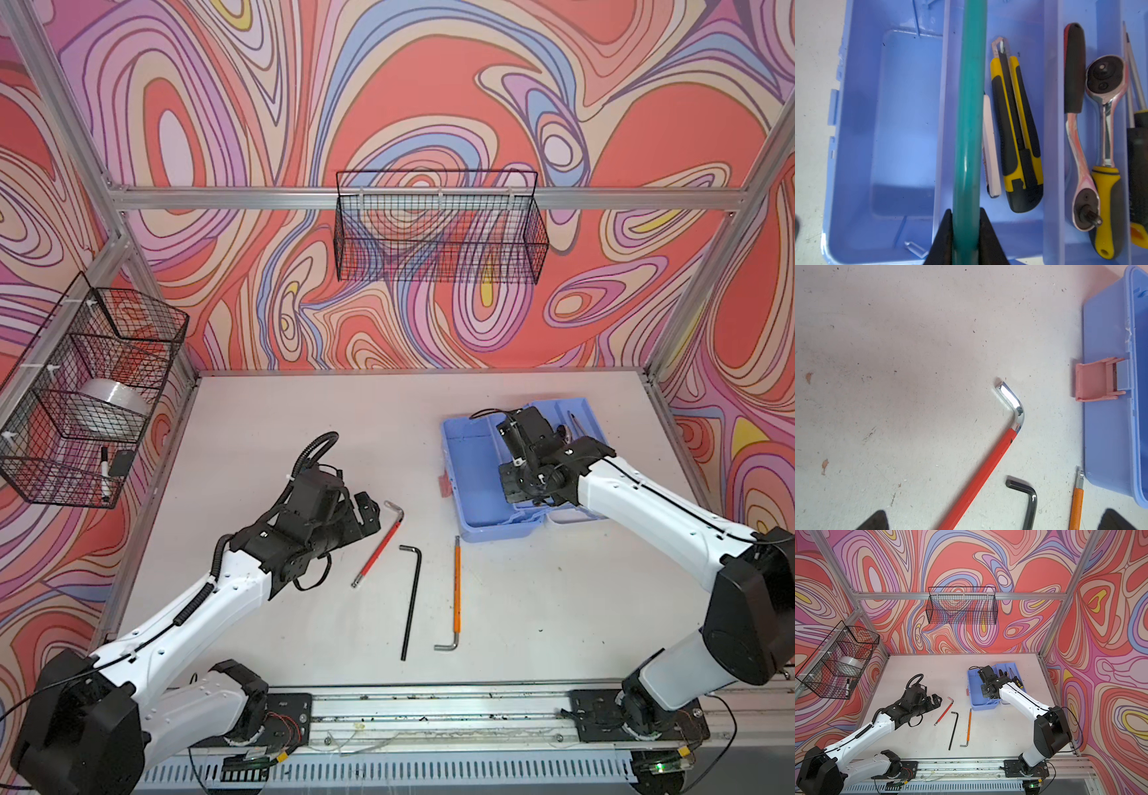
Is the gripper more to the left than the orange-sleeved hex key seen at (x=1075, y=529) is?
(A) No
(B) Yes
=> (B) Yes
Gripper needs to go left or right to reach the black hex key seen at (x=1025, y=529)?
(A) right
(B) left
=> (A) right
Sideways adjustment for the red-sleeved chrome hex key seen at (x=976, y=485)?
=> Left: 0.014 m.
What is the vertical displacement of the black hex key seen at (x=1025, y=529) from the gripper axis in the gripper's own frame?
(A) up: 0.134 m
(B) down: 0.134 m
=> (B) down: 0.134 m
